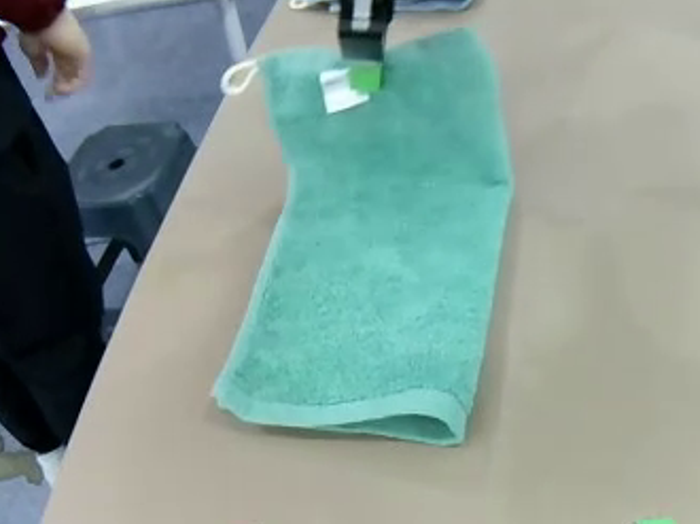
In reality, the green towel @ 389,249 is 17.2 cm wide.
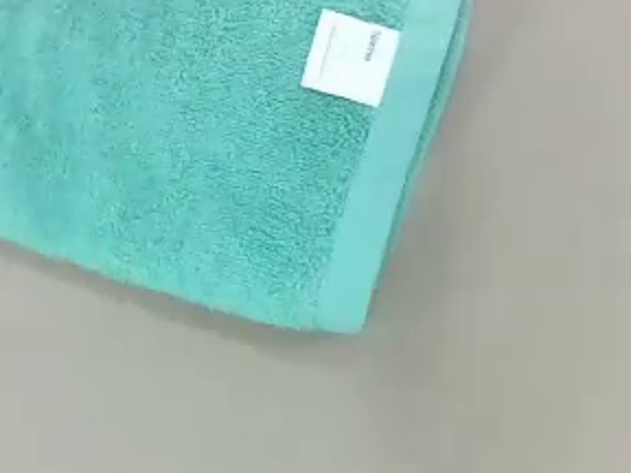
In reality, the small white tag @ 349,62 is 3.2 cm wide.
